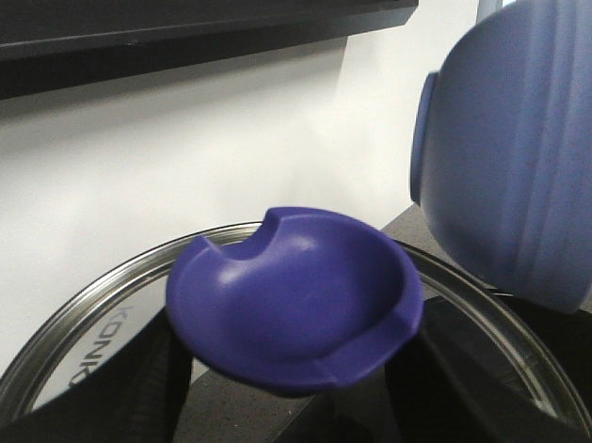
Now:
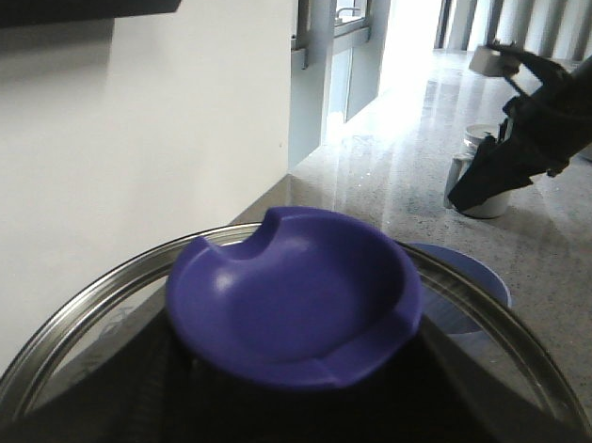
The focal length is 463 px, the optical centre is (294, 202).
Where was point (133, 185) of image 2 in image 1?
[343, 166]
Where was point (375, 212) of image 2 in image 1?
hidden
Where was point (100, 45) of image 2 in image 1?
[339, 53]
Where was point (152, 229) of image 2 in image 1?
[350, 203]
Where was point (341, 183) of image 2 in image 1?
hidden
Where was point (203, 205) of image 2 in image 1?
[386, 188]
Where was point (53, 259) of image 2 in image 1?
hidden
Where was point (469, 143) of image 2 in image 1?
out of view
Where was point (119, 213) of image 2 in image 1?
[331, 187]
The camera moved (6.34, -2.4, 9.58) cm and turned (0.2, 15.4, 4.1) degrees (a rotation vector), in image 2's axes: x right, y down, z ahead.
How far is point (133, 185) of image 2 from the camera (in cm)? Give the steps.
In image 1: (343, 166)
Lens distortion: small
Without the rotation = (343, 166) rotated by (-0.2, -15.4, -4.1) degrees = (215, 168)
Shift in x = 215 − 133 = 82 px
Pixels from centre = 215 − 294 = -79 px
Depth = (focal length × move right − pixels from centre × move ahead) ÷ shift = (463 × 6.34 − (-79) × 9.58) ÷ 82 = (2935.42 − (-756.82)) ÷ 82 = 3692.24 ÷ 82 = 45.0 cm
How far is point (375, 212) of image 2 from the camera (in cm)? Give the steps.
In image 1: hidden, so can't triangulate
Depth ≈ 70.3 cm
